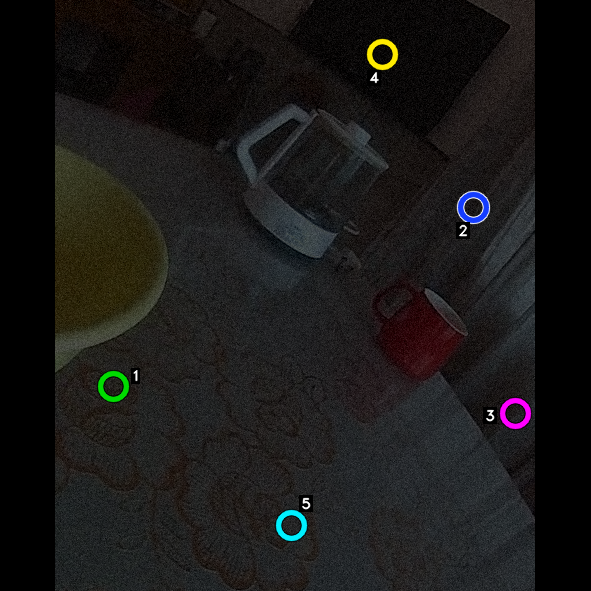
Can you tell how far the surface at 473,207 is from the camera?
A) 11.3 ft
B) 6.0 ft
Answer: B
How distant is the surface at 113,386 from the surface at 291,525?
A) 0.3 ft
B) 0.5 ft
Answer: B
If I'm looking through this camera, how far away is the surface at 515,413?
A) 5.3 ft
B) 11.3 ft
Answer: A
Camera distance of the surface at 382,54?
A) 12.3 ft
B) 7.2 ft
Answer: B
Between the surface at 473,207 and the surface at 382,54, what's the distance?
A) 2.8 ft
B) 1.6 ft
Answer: A
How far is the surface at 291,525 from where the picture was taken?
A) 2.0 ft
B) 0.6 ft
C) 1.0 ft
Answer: C
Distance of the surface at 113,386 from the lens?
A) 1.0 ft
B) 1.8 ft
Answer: A
